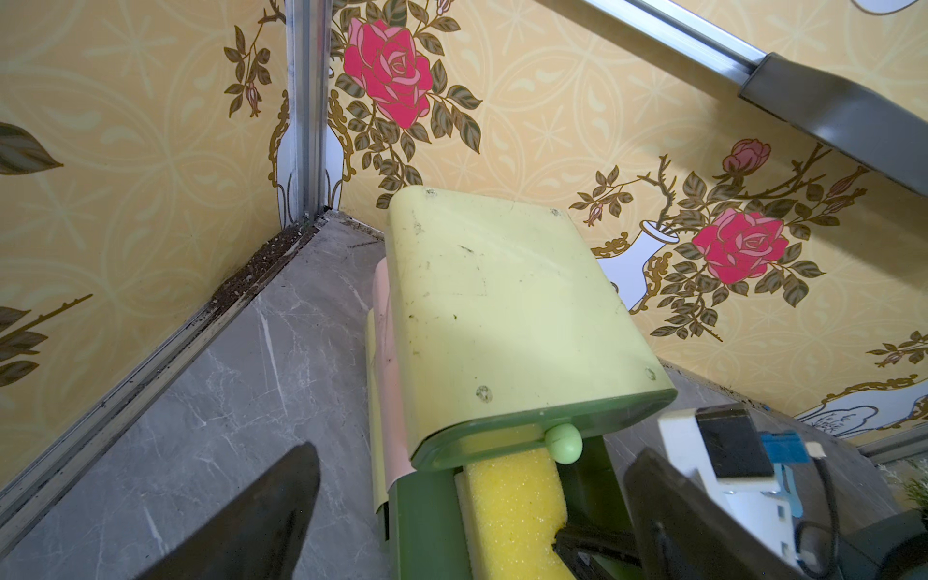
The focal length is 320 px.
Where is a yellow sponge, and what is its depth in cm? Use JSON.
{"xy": [512, 502], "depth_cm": 24.5}
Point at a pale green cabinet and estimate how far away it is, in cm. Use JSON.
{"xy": [502, 312], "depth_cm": 22.0}
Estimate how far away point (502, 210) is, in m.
0.301
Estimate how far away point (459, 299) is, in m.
0.215
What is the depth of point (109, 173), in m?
0.264
